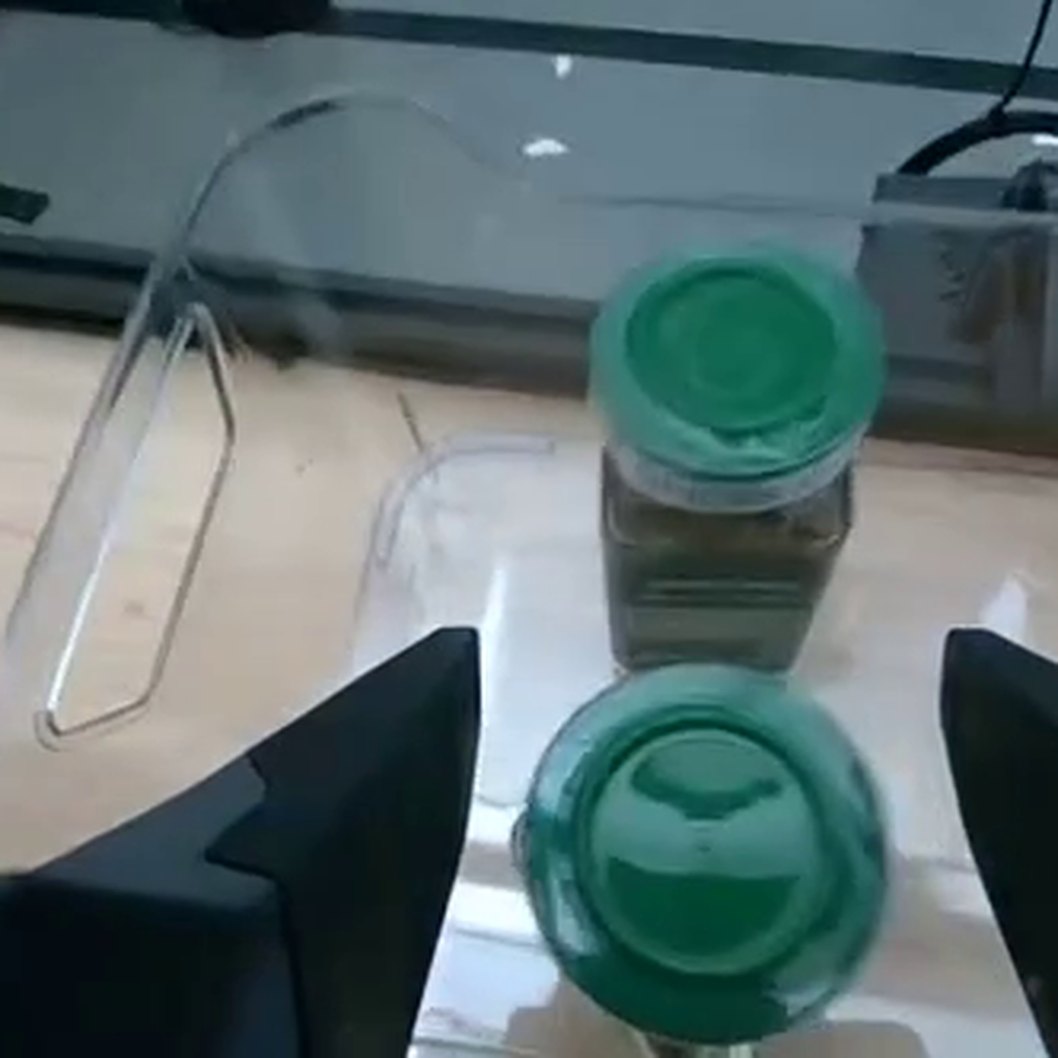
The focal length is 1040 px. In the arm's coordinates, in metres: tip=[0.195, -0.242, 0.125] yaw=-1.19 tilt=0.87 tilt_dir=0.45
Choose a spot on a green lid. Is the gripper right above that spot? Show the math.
Green lid: pixel (705, 823)
Going straight down, the gripper lands at: (713, 740)
Offset right in the image ~ -0.002 m
Offset up in the image ~ -0.010 m
Image right, in the arm's axes = (cos(yaw), sin(yaw)) = (cos(-1.19), sin(-1.19)) = (0.372, -0.928)
Image up, in the arm's axes = (-sin(yaw), cos(yaw)) = (0.928, 0.372)
Move = offset right * image right + offset up * image up = -0.002 * (0.372, -0.928) + (-0.010) * (0.928, 0.372) = (-0.010, -0.002) m
Goal = tip + move = (0.195, -0.242) + (-0.010, -0.002) = (0.185, -0.244) m
Distance to move = sqrt((-0.010)**2 + (-0.002)**2) = 0.010 m
Lined up (within 0.02 m)? 0.010 < 0.02, so yes
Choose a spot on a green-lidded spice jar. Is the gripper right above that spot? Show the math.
Green-lidded spice jar: pixel (740, 339)
Going straight down, the gripper lands at: (713, 740)
Offset right in the image ~ 0.007 m
Offset up in the image ~ 0.062 m
Image right, in the arm's axes = (cos(yaw), sin(yaw)) = (cos(-1.19), sin(-1.19)) = (0.372, -0.928)
Image up, in the arm's axes = (-sin(yaw), cos(yaw)) = (0.928, 0.372)
Move = offset right * image right + offset up * image up = 0.007 * (0.372, -0.928) + 0.062 * (0.928, 0.372) = (0.060, 0.017) m
Goal = tip + move = (0.195, -0.242) + (0.060, 0.017) = (0.255, -0.225) m
Distance to move = sqrt(0.060**2 + 0.017**2) = 0.062 m
Lined up (within 0.02 m)? 0.062 >= 0.02, so no
